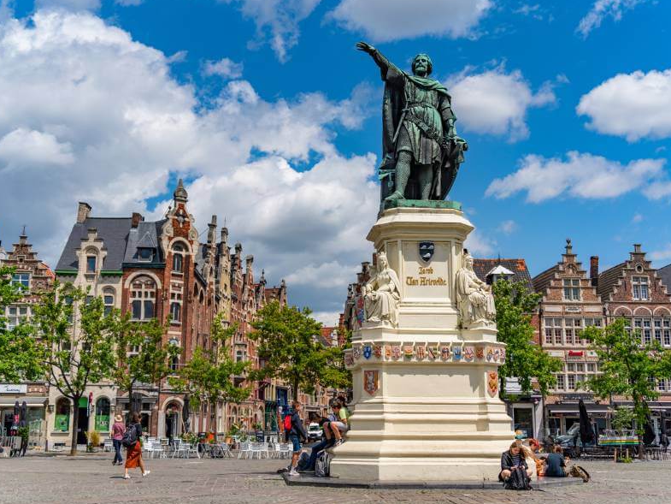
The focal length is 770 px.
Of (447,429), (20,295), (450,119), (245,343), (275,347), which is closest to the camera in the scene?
(447,429)

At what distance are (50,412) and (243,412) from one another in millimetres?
21249

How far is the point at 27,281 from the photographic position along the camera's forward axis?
59188mm

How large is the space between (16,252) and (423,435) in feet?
169

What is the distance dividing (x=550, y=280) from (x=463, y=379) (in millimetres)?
46987

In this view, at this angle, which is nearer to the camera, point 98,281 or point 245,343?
point 98,281

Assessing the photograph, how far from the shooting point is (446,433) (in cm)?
1581

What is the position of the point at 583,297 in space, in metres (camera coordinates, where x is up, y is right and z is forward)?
(-3.52, 19.24, 59.84)

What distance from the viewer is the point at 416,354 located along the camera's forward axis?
1627cm

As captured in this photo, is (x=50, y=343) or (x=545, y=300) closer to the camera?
(x=50, y=343)

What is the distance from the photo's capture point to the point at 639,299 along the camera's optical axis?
2343 inches

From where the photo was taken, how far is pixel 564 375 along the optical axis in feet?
193

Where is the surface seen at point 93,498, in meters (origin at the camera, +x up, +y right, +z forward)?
(-4.46, -4.38, 13.94)

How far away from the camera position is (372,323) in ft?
54.1

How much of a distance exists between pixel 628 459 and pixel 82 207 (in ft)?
151

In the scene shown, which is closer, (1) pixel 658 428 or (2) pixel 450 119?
(2) pixel 450 119

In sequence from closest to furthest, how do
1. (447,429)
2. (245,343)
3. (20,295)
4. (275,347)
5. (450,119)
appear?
1. (447,429)
2. (450,119)
3. (20,295)
4. (275,347)
5. (245,343)

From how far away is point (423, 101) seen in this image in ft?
61.9

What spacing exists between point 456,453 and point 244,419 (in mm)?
58220

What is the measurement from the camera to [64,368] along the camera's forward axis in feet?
131

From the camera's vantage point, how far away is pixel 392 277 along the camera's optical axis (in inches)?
665

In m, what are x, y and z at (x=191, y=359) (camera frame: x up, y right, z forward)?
(-7.63, -10.17, 54.55)

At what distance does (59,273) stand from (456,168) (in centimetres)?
4665
